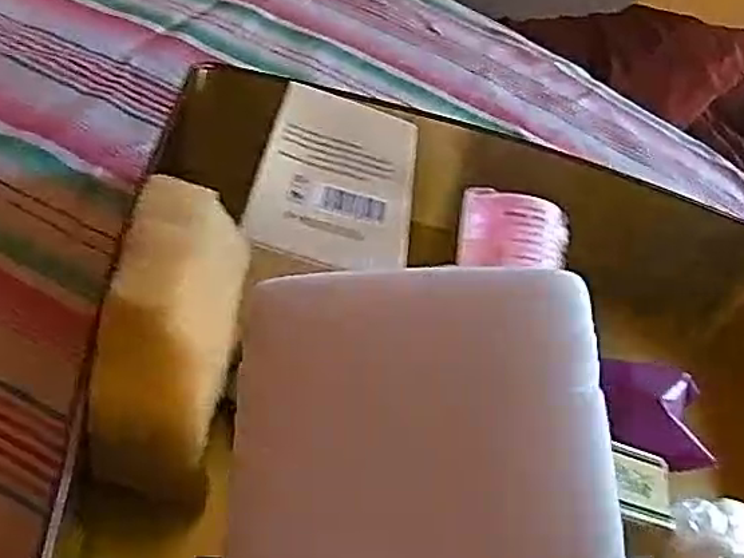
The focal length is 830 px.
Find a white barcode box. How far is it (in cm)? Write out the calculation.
Pixel: (335, 198)
Opposite edges: (257, 162), (411, 212)
Apparent span = √((411 - 257)² + (212 - 162)²) = 162 px
Actual span ≈ 5.1 cm
Distance = focal length × actual span / apparent span = 830 × 5.1 / 162 = 26.1 cm
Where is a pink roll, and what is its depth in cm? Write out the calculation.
Pixel: (509, 225)
Opposite edges: (458, 227), (567, 232)
Apparent span = √((567 - 458)² + (232 - 227)²) = 109 px
Actual span ≈ 3.6 cm
Distance = focal length × actual span / apparent span = 830 × 3.6 / 109 = 27.4 cm
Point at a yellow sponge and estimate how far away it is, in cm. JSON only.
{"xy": [161, 345], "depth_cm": 17.6}
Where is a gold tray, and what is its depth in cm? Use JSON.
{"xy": [723, 252], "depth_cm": 35.7}
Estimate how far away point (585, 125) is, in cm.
47.3
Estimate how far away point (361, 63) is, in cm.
42.5
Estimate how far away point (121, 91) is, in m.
0.335
